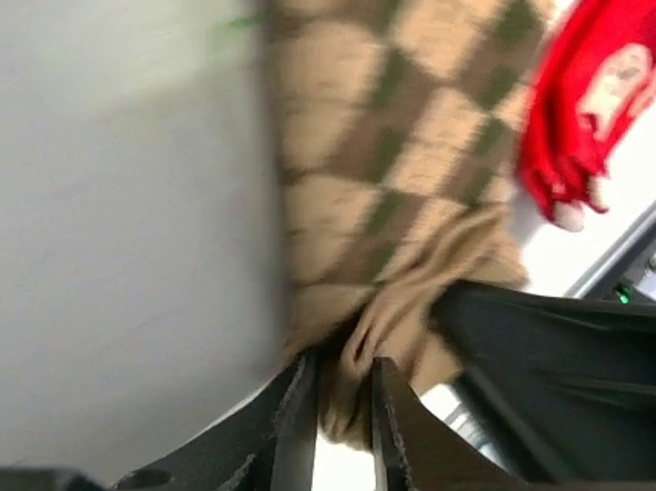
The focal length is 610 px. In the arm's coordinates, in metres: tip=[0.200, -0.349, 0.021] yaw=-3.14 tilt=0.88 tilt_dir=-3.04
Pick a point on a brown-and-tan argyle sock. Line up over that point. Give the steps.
Brown-and-tan argyle sock: pixel (408, 25)
Spot straight below the gripper: (343, 366)
Error right in the picture: about 0.018 m
Error up in the picture: about 0.078 m
Picture right, in the arm's axes = (cos(yaw), sin(yaw)) = (cos(-3.14), sin(-3.14)) = (-1.000, -0.002)
Picture up, in the arm's axes = (-sin(yaw), cos(yaw)) = (0.002, -1.000)
Move = error right * picture right + error up * picture up = 0.018 * (-1.000, -0.002) + 0.078 * (0.002, -1.000) = (-0.018, -0.078) m
Target = tip + move = (0.200, -0.349) + (-0.018, -0.078) = (0.182, -0.427) m
Length of the move = sqrt((-0.018)^2 + (-0.078)^2) = 0.080 m
Lined up before moving (within 0.02 m)? 0.080 >= 0.02, so no
